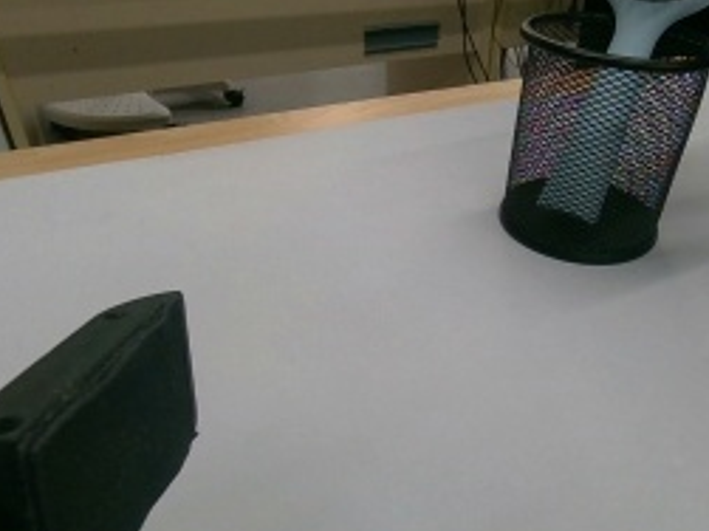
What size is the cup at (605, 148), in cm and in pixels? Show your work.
Real size ≈ 9.5 cm
Endpoints: (590, 261), (619, 56)
Size in the image = √((619 − 590)² + (261 − 56)²) = 207 px
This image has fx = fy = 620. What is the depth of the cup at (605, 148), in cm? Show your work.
Distance from the camera = focal length × real size / size in the image = 620 × 9.5 / 207 = 28.5 cm
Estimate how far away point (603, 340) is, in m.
0.252
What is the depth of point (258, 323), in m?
0.253
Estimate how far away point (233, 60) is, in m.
1.384
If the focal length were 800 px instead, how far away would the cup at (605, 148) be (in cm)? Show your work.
Distance from the camera = focal length × real size / size in the image = 800 × 9.5 / 207 = 36.7 cm
